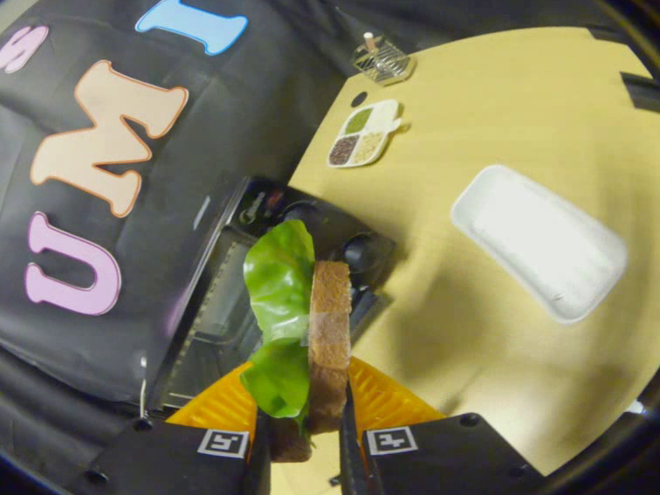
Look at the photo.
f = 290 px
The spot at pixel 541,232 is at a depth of 7.1 in.
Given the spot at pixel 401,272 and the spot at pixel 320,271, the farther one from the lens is the spot at pixel 401,272.
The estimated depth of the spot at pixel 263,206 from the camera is 8.5 in.
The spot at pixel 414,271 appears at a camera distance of 11.8 in.
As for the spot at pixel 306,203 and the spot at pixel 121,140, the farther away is the spot at pixel 121,140.
